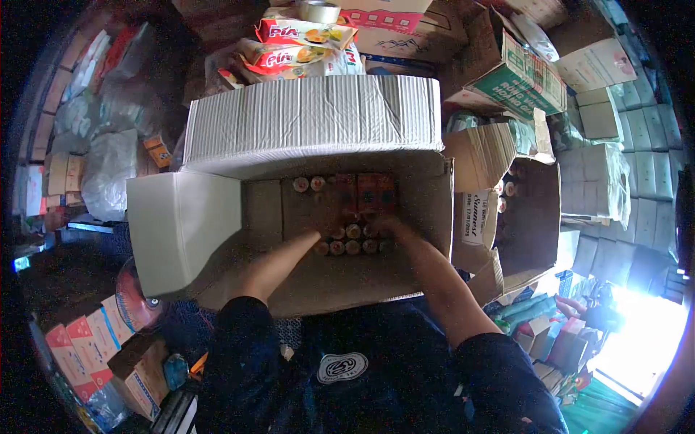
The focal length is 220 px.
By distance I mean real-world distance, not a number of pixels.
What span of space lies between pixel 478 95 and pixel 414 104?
55.4cm

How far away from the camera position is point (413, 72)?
2.351 feet

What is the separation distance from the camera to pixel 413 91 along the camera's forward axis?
32.7 cm

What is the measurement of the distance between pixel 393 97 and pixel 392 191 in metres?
0.305

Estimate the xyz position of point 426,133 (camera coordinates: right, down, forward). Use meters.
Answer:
(0.130, -0.153, 0.356)

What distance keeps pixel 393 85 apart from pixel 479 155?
246 mm

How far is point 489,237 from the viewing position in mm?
444

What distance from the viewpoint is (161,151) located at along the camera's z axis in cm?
102.3

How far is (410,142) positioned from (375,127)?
0.219ft

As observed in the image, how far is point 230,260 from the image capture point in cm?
43.8

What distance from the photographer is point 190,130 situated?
0.999ft

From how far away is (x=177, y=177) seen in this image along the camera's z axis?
305 millimetres

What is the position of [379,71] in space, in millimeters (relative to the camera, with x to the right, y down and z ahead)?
(102, -564, 708)

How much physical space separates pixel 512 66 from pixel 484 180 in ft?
1.411

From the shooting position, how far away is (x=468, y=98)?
27.19 inches

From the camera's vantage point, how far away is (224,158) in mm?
321

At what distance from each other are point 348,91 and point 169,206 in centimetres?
37.5

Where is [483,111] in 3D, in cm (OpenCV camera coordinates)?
(56.8, -47.0, 76.1)
